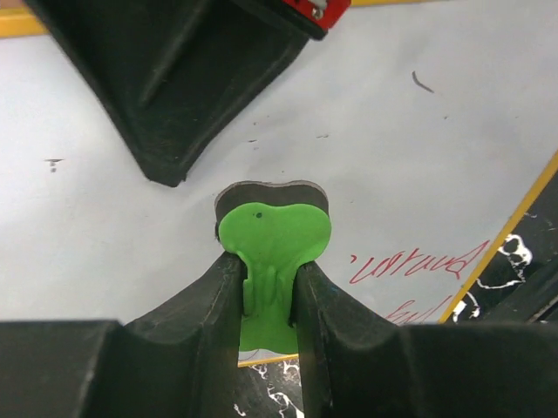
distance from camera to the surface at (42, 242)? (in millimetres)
Depth: 164 mm.

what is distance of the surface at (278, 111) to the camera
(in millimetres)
136 mm from the camera.

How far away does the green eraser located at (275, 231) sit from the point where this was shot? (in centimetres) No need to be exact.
It's 12 cm away.

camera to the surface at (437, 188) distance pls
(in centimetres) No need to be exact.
The camera is 18 cm from the surface at (437, 188).

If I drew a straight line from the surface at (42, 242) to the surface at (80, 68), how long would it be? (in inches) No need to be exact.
About 4 in.

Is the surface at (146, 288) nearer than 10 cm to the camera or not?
no

